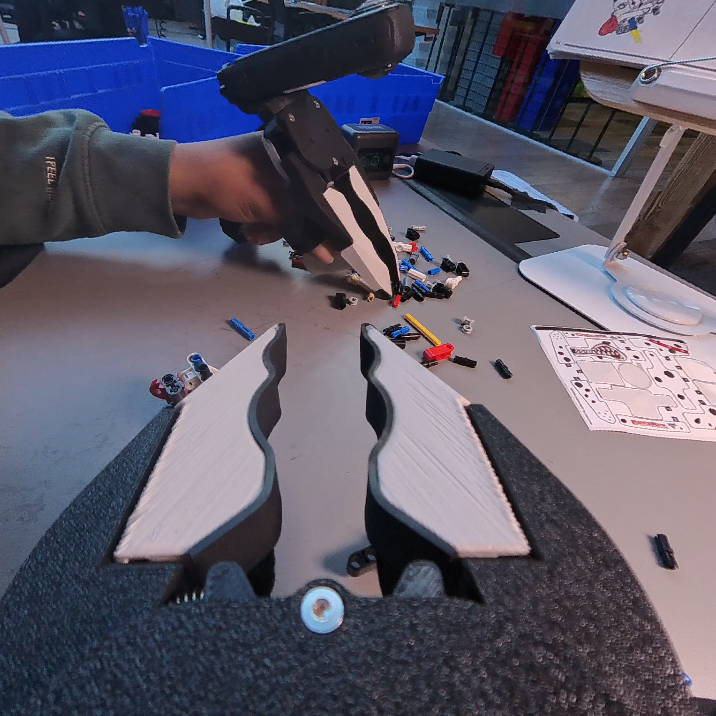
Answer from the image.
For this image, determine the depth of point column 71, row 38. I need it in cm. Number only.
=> 225.7
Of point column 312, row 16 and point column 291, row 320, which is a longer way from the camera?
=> point column 312, row 16
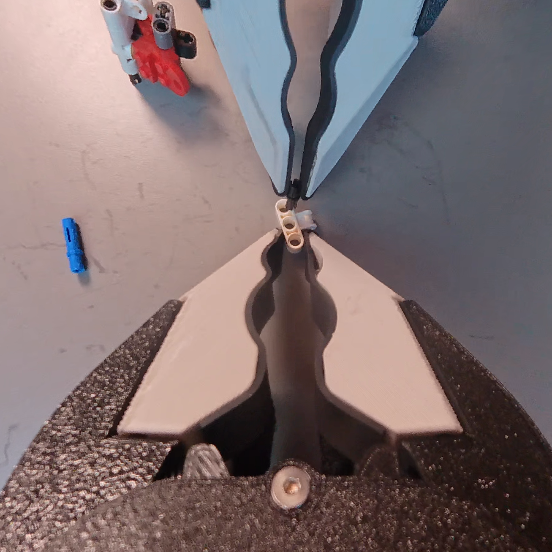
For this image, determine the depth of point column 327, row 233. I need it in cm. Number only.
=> 15.5
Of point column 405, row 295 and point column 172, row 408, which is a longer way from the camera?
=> point column 405, row 295
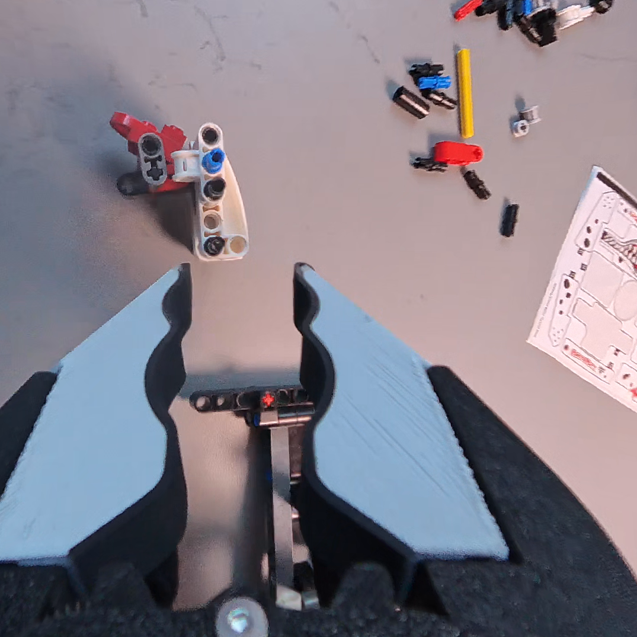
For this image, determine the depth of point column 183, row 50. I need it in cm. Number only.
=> 17.0
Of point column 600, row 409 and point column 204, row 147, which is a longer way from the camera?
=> point column 600, row 409
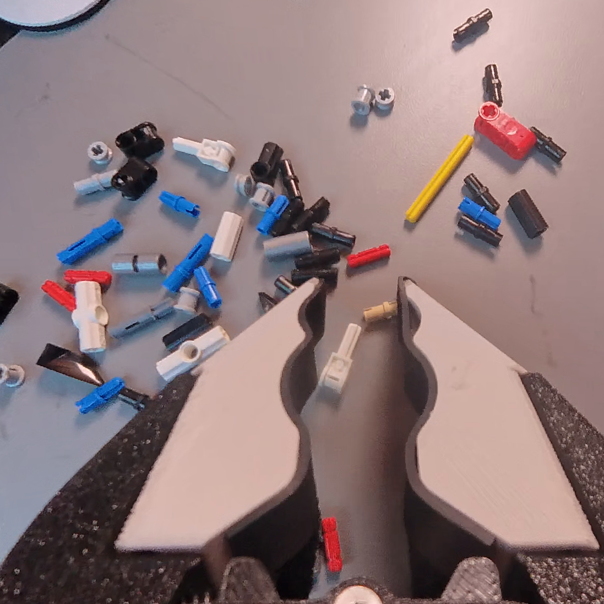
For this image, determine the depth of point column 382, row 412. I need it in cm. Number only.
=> 14.4
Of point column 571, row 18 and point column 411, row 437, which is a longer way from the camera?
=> point column 571, row 18
